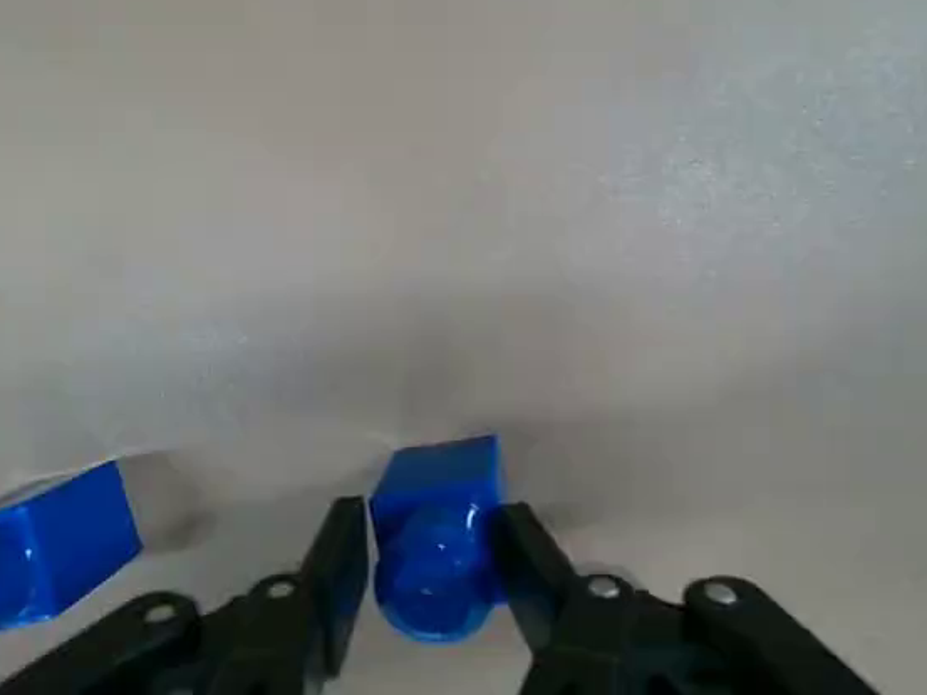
Do you know how far the fingertips are from the held blue block at (x=438, y=479)?
Answer: 1.0 cm
